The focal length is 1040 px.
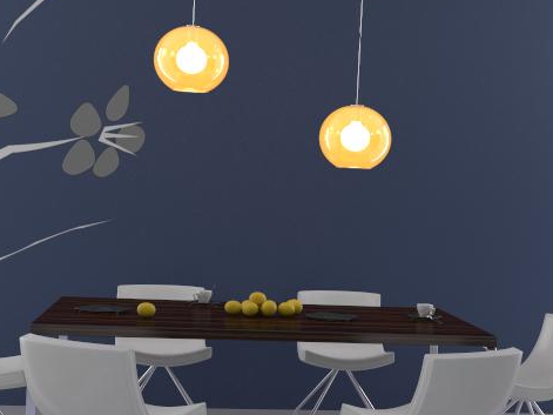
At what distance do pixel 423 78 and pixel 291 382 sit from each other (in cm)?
214

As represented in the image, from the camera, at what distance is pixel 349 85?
21.9ft

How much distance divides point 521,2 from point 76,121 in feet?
9.74

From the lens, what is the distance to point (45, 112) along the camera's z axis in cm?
653

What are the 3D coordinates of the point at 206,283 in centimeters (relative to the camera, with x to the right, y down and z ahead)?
(-44, 48, 663)

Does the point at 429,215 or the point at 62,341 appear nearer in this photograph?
the point at 62,341

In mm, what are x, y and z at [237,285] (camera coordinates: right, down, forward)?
(-242, 491, 6645)

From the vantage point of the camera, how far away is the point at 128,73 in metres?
6.56

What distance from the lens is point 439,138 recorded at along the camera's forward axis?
6737 millimetres

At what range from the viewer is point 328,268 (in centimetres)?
669

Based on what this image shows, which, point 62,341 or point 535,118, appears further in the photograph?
point 535,118

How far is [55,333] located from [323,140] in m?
1.56

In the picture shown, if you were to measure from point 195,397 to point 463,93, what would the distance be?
2606 mm

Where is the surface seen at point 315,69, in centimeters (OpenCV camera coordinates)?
(25, -88, 666)

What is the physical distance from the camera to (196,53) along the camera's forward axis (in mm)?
4907

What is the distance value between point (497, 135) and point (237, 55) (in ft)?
5.80

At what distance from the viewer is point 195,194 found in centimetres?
661

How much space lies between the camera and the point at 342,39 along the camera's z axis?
6.67m

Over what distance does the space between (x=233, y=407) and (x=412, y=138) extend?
207cm

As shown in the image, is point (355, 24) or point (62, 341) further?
point (355, 24)

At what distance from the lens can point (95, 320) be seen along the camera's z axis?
15.4 feet
